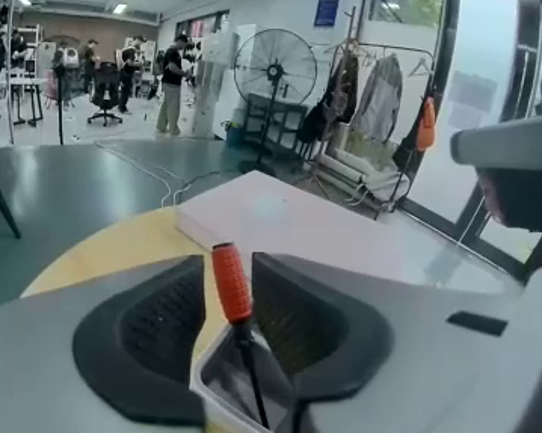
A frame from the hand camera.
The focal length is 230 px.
The estimated depth of the pedestal fan at column 275, row 73 from the camera is 6 ft.
Checking point column 347, row 174 against the clothes rack at column 367, row 109, the farther from the camera turns out to be point column 347, row 174.
Point column 68, row 116 lies at roughly 9 ft from the camera.
Measured from the camera, point column 95, row 33 is 10 ft away.
Relative to the camera, point column 302, row 104 sits at a depth of 8 ft.
The scene depth at point column 344, row 0 is 6 ft.
The distance between the lens and point column 237, row 124 is 9 ft.
